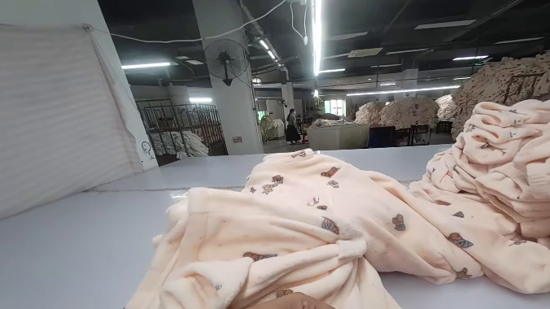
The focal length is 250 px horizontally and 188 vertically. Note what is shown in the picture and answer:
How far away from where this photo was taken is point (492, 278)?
1.331 ft

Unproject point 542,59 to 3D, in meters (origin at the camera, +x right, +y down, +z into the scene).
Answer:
(3.529, -1.638, 3.603)

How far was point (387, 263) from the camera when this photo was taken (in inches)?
15.30

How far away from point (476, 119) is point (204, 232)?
34.07 inches

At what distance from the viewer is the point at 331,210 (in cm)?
40.3

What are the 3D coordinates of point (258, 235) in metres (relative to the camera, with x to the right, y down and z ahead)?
(-0.020, 0.127, 0.285)

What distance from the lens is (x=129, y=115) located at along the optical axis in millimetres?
2032

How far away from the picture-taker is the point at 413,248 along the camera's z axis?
0.403 meters

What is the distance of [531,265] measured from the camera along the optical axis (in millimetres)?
382

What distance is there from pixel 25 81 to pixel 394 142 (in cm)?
701.6

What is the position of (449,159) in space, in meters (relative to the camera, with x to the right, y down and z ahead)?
(0.623, 0.022, 0.896)

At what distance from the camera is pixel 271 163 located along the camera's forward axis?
55.1 cm

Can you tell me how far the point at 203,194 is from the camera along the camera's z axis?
286mm

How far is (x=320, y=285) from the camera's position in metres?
0.242
